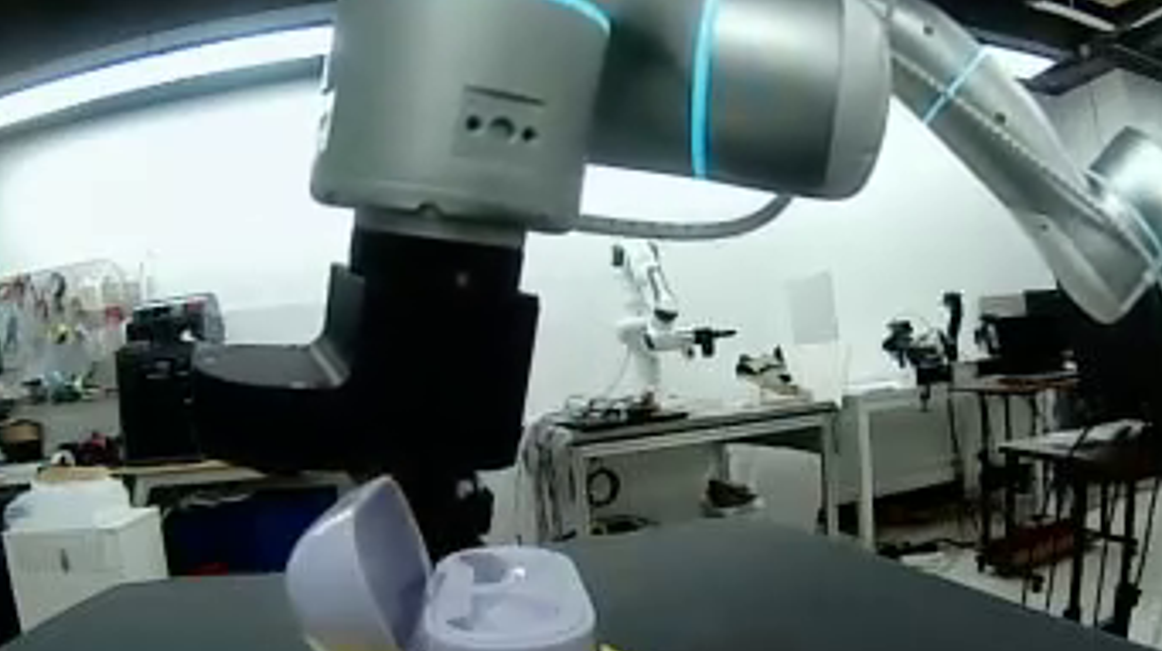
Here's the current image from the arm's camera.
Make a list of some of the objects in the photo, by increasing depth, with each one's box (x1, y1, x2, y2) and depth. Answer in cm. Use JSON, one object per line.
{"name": "white storage box", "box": [3, 508, 167, 631], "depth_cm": 182.6}
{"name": "computer monitor", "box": [981, 290, 1073, 375], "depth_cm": 237.8}
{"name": "white workbench", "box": [559, 402, 838, 535], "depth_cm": 251.2}

